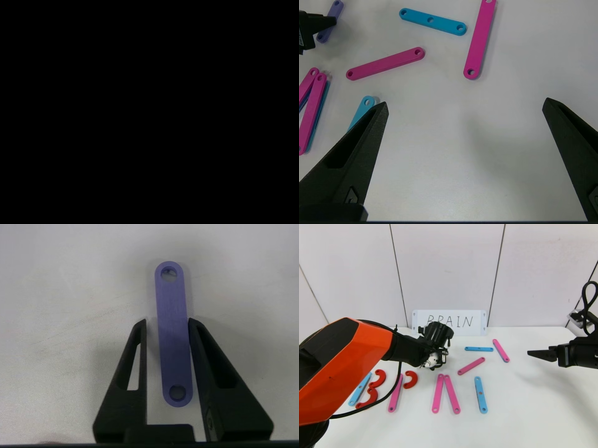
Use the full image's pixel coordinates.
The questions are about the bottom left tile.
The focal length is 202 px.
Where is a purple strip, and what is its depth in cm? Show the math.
Position in the image: (172, 333)
Edges: (169, 261), (178, 407)
Apparent size = sqrt((178 - 169)^2 + (407 - 261)^2) = 146 px
Actual size ≈ 8.8 cm
Distance from the camera = focal length * actual size / apparent size = 202 * 8.8 / 146 = 12.2 cm
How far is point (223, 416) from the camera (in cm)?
6.7
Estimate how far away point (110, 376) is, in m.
0.127
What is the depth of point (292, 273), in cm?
12.7
